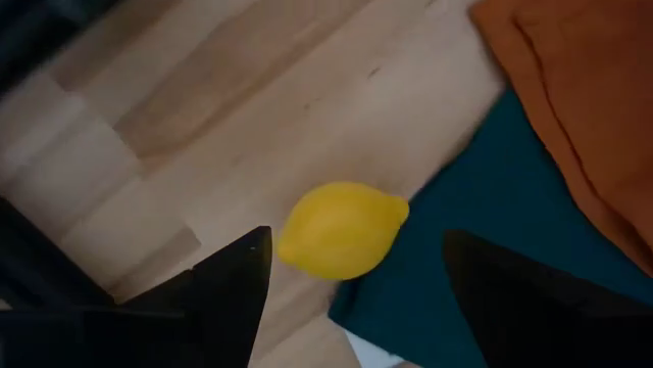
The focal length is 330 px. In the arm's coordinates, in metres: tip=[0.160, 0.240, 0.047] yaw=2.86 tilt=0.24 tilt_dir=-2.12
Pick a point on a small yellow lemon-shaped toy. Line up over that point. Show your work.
Small yellow lemon-shaped toy: pixel (345, 220)
Going straight down, the gripper lands at: (347, 221)
Offset right in the picture ≈ -0.001 m
Offset up in the picture ≈ 0.000 m
Picture right, in the arm's axes = (cos(yaw), sin(yaw)) = (cos(2.86), sin(2.86)) = (-0.961, 0.278)
Picture up, in the arm's axes = (-sin(yaw), cos(yaw)) = (-0.278, -0.961)
Move = offset right × picture right + offset up × picture up = -0.001 × (-0.961, 0.278) + 0.000 × (-0.278, -0.961) = (0.001, 0.000) m
New position = tip + move = (0.160, 0.240) + (0.001, 0.000) = (0.161, 0.240) m
Distance to move = √(0.001² + 0.000²) = 0.001 m
Already lined up (within 0.02 m)? 0.001 < 0.02, so yes
